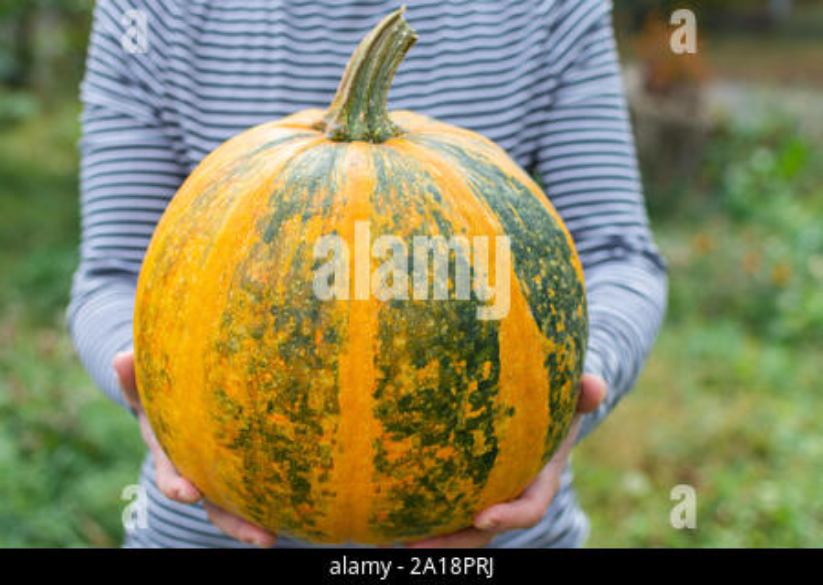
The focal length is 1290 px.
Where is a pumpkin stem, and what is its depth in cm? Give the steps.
Pixel: (370, 85)
Endpoints: (346, 141), (403, 6)
Size in the image = sqrt((403 - 346)^2 + (141 - 6)^2) = 147 px
Actual size ≈ 9.3 cm
Depth = focal length * actual size / size in the image = 1290 * 9.3 / 147 = 81.6 cm
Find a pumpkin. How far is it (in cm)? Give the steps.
Pixel: (357, 357)
Endpoints: (364, 39), (364, 540)
Size in the image = 540 - 39 = 501 px
Actual size ≈ 30.9 cm
Depth = focal length * actual size / size in the image = 1290 * 30.9 / 501 = 79.6 cm
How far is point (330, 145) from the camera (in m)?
0.826
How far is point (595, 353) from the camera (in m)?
0.932
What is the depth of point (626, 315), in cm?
95.6
